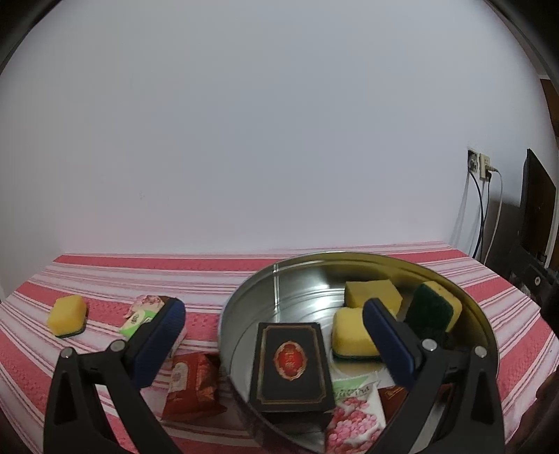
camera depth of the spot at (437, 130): 35 cm
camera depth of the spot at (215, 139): 38 cm
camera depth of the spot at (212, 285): 34 cm
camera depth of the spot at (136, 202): 41 cm
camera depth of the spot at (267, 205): 44 cm
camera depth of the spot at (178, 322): 10 cm
